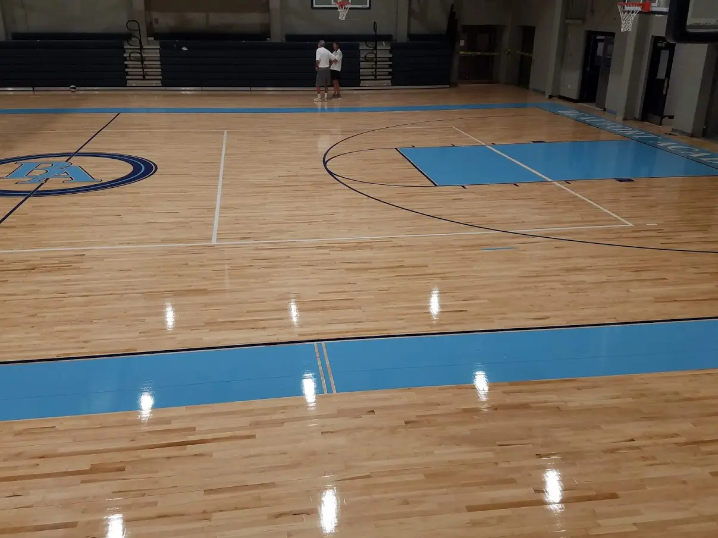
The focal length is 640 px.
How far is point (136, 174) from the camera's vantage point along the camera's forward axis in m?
9.88

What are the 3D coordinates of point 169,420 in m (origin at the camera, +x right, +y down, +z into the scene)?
(-1.21, 0.97, 4.11)

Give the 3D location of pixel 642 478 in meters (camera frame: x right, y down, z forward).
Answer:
(1.60, 1.18, 3.60)

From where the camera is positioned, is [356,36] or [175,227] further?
[356,36]

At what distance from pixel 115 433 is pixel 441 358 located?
2.35 m

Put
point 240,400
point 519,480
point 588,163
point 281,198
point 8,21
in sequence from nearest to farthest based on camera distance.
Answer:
point 519,480 < point 240,400 < point 281,198 < point 588,163 < point 8,21

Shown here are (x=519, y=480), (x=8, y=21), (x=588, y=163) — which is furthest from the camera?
(x=8, y=21)

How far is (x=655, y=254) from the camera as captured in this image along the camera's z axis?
693 cm

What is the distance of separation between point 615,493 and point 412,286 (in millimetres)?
2944

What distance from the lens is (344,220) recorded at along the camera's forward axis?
26.0 ft

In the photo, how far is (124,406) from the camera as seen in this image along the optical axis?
13.9ft

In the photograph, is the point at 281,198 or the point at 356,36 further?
the point at 356,36

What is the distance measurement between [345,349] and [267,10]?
1718cm

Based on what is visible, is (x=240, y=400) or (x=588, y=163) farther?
(x=588, y=163)

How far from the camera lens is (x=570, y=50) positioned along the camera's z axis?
57.3 feet

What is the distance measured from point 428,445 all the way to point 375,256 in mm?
3191

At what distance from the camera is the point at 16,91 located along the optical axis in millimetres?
17859

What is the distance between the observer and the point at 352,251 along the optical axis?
695cm

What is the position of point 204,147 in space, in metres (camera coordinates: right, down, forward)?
(-2.83, -2.22, 11.72)

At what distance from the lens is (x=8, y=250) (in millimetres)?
6844

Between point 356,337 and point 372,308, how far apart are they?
56 cm

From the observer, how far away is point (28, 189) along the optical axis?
910cm

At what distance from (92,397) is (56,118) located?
11919 mm
